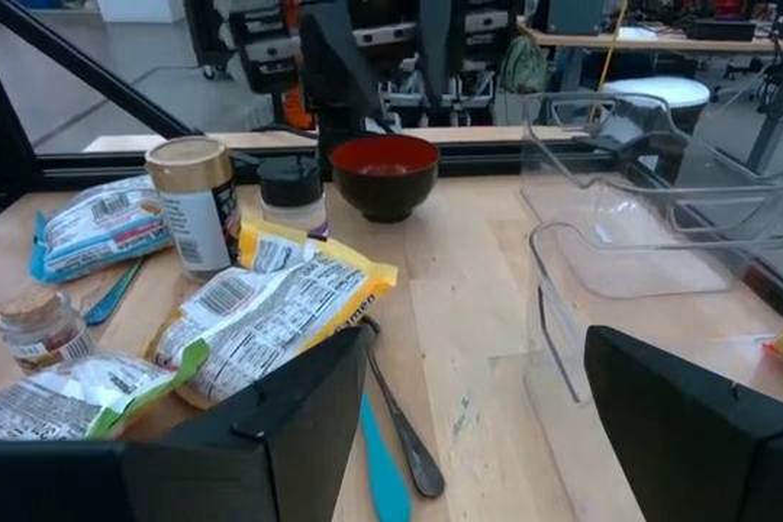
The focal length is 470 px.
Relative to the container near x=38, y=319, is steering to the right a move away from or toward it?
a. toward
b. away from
b.

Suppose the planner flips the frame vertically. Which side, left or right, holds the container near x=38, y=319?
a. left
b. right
a.

